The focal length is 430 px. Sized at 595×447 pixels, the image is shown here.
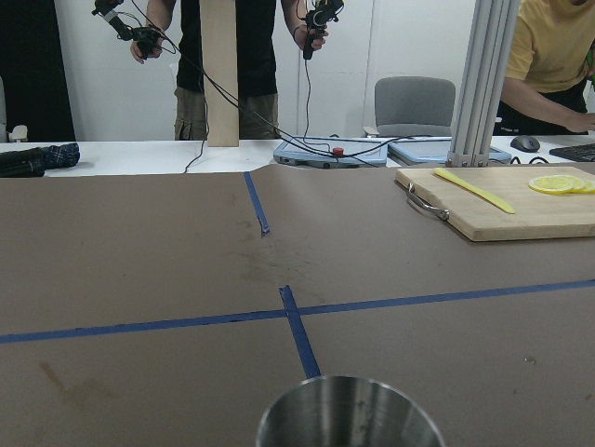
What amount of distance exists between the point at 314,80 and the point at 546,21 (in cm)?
135.6

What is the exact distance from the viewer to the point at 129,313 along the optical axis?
1.166 feet

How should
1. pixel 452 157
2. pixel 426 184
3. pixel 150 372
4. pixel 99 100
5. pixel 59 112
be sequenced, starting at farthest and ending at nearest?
pixel 99 100, pixel 59 112, pixel 452 157, pixel 426 184, pixel 150 372

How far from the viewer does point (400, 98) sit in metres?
2.304

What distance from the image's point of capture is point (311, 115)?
2659 mm

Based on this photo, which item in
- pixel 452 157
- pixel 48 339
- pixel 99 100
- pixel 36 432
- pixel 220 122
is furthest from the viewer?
pixel 99 100

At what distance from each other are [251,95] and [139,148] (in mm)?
522

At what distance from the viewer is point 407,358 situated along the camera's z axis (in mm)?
315

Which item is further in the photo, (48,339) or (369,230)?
(369,230)

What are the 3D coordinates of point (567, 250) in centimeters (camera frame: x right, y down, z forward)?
(30.4, 2.7, 48.7)

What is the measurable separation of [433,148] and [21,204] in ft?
3.304

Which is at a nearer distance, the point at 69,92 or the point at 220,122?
the point at 220,122

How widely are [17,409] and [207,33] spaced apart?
110.9cm

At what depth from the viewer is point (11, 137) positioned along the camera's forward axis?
1.949 m

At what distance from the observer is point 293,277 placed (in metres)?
0.416

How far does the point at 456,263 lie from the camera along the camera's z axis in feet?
1.481

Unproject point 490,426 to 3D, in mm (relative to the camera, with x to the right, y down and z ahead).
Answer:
(117, 121, 262)

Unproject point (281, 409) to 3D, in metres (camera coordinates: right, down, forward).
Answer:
(-0.005, 0.054, 0.127)

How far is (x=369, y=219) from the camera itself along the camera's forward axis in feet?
1.811

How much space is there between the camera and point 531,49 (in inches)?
58.90

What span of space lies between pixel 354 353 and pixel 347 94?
251.8 cm

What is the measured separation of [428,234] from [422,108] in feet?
6.556
